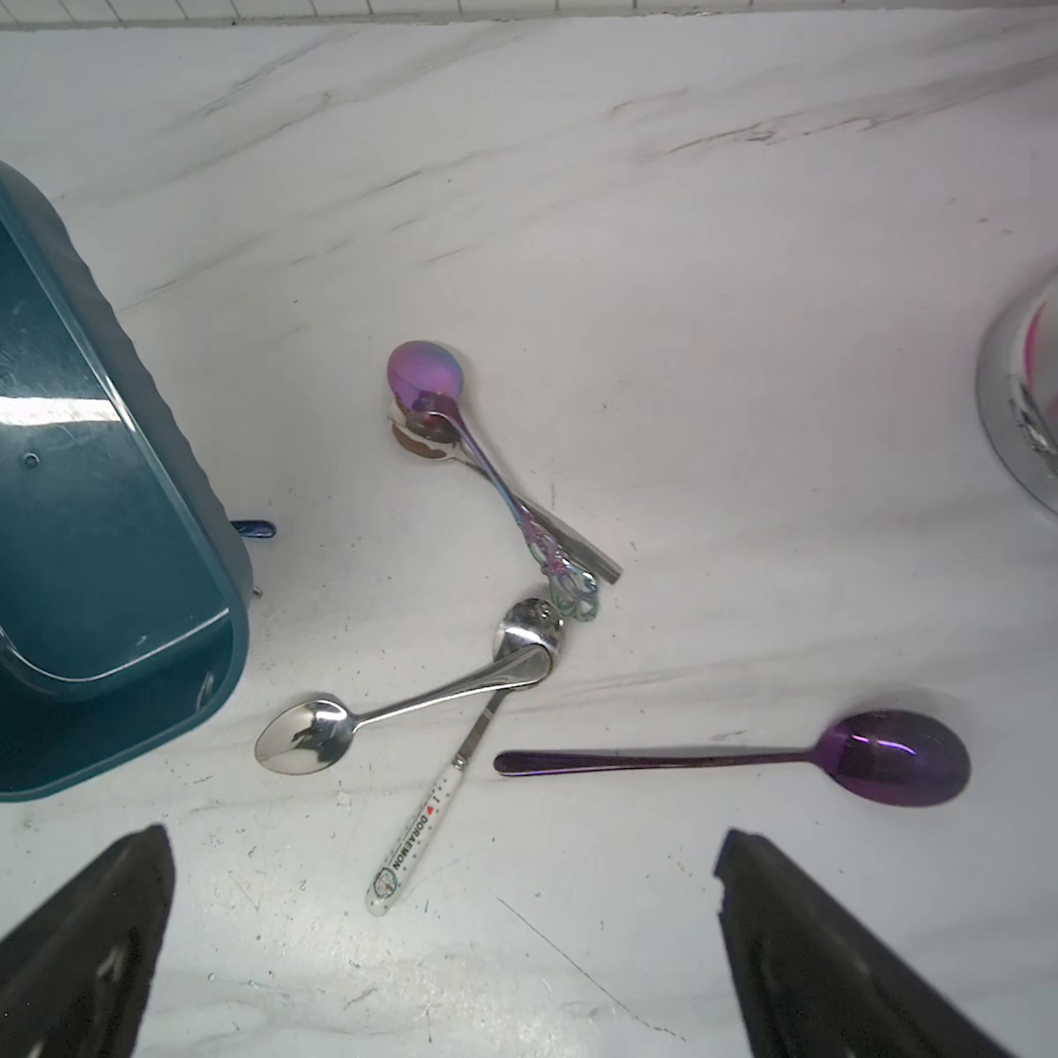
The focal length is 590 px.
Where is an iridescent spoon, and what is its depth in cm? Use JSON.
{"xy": [427, 376], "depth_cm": 36.5}
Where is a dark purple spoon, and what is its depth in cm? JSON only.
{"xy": [897, 758], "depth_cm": 25.9}
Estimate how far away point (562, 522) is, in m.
0.339
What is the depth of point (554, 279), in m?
0.377
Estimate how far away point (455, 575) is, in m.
0.347
